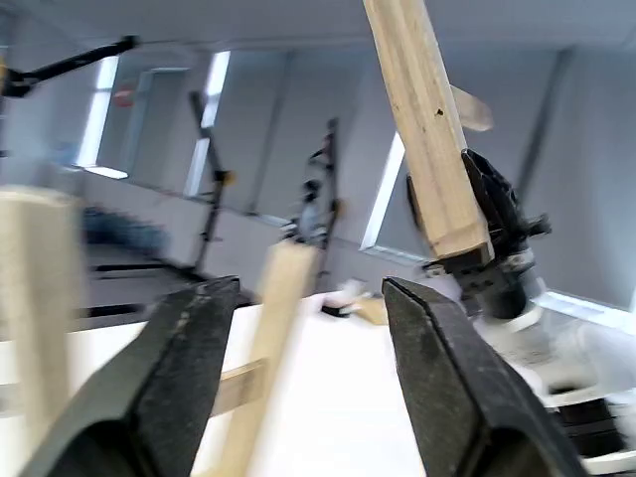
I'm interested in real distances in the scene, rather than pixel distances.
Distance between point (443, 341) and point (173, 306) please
About 61mm apart.
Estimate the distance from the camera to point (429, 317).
Close to 68mm.
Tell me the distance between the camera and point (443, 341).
Maybe 62mm.
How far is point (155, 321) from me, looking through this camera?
67mm, roughly.
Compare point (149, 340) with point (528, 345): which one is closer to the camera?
Point (149, 340), I think.
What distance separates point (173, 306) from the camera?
It's roughly 72mm from the lens.
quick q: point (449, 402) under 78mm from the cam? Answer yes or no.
Yes
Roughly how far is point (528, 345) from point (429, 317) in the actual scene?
~252mm
